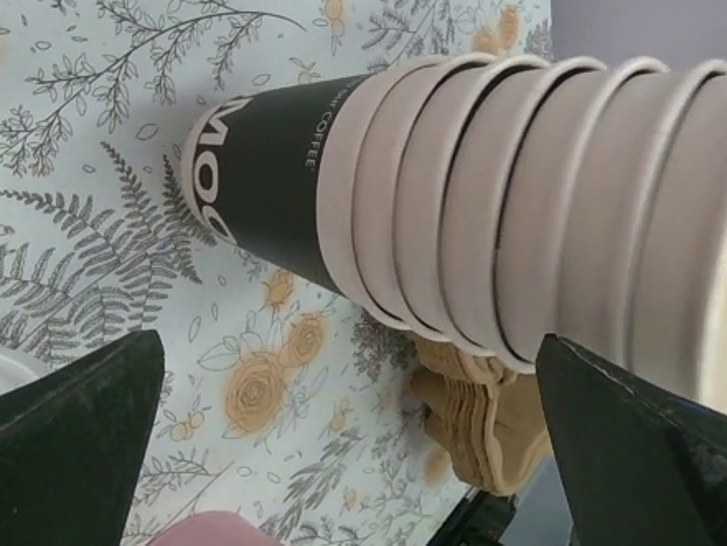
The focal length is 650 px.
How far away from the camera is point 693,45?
51.1cm

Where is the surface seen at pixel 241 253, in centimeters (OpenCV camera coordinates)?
(-5.9, -1.0, 31.4)

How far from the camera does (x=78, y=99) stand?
0.24 metres

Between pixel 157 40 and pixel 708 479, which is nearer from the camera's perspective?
pixel 708 479

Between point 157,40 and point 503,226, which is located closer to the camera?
point 503,226

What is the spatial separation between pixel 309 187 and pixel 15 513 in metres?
0.13

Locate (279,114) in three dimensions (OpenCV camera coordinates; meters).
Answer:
(-0.029, -0.054, 0.220)

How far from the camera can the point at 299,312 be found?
35.3 centimetres

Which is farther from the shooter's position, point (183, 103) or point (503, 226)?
point (183, 103)

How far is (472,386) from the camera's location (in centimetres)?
40.1

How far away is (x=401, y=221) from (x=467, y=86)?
4.0 centimetres

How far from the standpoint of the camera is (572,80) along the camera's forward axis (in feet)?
0.53

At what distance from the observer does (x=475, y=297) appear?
16.5cm

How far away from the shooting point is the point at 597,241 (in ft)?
0.46

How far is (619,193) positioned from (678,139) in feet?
0.06

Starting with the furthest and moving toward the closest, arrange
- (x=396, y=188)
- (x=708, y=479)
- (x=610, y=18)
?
(x=610, y=18) > (x=396, y=188) > (x=708, y=479)

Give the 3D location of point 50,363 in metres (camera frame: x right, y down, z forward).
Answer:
(-0.122, 0.035, 0.248)

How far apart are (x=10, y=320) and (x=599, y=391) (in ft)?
0.68

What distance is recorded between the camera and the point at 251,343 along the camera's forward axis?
12.99 inches

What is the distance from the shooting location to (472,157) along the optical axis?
0.531 ft

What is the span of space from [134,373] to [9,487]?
48mm

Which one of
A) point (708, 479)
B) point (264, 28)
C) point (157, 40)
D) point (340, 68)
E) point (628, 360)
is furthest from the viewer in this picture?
point (340, 68)

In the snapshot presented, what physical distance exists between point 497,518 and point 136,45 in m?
0.52
